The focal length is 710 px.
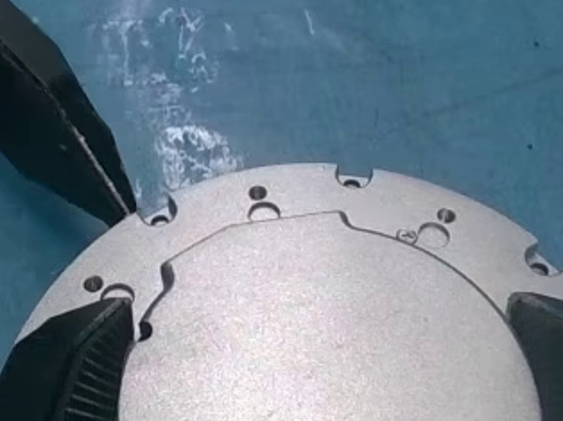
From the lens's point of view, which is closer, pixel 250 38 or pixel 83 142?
pixel 83 142

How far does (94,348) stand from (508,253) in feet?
0.217

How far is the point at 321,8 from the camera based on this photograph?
204 millimetres

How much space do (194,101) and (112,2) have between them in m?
0.044

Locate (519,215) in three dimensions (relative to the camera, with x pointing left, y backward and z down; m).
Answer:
(-0.055, -0.170, 0.001)

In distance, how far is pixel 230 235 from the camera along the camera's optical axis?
11.0cm

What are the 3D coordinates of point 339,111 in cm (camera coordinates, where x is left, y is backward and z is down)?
(-1.4, -18.3, -2.5)

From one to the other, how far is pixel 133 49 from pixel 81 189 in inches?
2.63

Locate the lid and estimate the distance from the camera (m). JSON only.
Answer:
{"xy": [321, 418], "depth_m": 0.090}

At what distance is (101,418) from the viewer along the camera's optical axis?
8.4 cm

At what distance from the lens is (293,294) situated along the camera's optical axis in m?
0.102

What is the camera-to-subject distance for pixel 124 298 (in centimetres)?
10.2

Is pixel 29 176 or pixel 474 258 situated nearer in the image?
pixel 474 258

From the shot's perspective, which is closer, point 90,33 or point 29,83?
point 29,83

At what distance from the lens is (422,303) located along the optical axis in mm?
102

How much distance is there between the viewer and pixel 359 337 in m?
0.098

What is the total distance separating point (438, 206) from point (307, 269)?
2.8 cm

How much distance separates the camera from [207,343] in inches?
3.83
